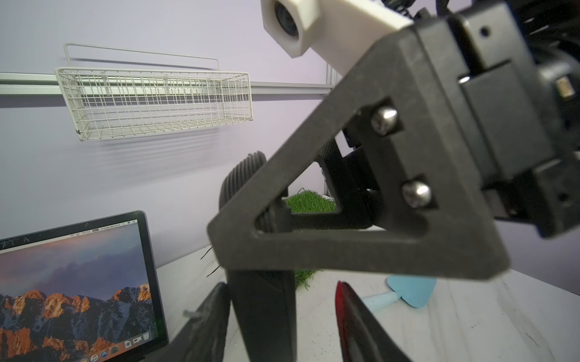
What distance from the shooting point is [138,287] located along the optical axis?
31.1 centimetres

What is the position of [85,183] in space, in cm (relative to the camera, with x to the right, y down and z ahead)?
(-39.8, 0.9, 40.3)

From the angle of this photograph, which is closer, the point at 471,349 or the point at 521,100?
the point at 521,100

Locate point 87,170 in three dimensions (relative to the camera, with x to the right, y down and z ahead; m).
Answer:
(-0.391, -0.015, 0.401)

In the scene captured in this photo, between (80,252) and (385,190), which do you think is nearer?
(385,190)

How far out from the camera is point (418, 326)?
34.2cm

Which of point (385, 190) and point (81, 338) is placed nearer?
point (385, 190)

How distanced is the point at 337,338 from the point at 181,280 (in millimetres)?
340

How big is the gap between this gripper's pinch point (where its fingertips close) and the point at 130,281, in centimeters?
33.1

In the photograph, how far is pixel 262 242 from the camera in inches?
2.51

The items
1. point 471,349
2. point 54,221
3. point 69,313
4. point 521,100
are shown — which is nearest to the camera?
point 521,100

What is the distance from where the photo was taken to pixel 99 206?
1.388ft

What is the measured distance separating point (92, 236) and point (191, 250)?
0.291 meters

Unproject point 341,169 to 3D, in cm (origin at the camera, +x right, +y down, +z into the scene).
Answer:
(3.7, -0.5, 13.3)

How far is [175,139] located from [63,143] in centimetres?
18.8

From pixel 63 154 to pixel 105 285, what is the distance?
0.831ft

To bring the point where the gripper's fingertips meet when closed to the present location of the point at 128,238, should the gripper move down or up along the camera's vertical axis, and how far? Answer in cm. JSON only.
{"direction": "down", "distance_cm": 3.5}

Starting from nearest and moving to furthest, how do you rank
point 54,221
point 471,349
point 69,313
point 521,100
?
1. point 521,100
2. point 69,313
3. point 471,349
4. point 54,221

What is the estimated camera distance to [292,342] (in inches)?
3.26

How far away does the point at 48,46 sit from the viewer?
1.083 ft

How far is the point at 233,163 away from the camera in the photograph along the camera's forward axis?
592 mm

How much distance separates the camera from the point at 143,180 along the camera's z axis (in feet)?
1.518

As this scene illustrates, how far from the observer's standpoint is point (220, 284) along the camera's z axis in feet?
0.280

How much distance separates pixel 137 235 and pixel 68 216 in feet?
0.692

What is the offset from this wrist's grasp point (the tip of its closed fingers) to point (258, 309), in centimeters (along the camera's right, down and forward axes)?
(-1.0, -0.4, -1.8)

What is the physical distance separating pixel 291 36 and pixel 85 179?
1.629 feet

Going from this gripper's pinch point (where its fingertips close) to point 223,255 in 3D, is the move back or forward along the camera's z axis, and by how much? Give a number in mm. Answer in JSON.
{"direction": "back", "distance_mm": 29}
